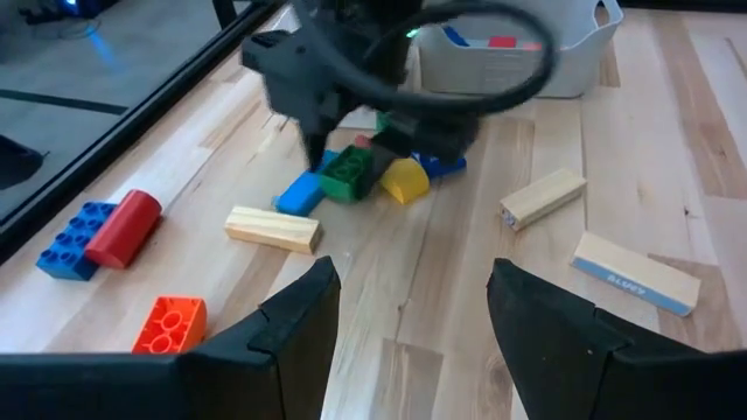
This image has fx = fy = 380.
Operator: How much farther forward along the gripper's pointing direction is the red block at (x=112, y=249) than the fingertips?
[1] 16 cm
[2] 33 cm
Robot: 1
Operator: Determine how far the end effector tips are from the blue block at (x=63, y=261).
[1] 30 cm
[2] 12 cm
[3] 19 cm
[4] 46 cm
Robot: 1
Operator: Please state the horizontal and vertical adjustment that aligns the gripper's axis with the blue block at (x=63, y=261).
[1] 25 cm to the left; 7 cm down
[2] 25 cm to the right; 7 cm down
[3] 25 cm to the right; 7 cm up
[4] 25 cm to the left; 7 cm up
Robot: 1
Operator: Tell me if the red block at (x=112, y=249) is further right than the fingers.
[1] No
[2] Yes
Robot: 1
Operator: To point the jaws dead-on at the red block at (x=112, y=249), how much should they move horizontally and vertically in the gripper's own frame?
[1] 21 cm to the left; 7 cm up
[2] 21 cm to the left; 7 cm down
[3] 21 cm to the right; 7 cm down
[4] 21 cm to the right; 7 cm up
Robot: 2
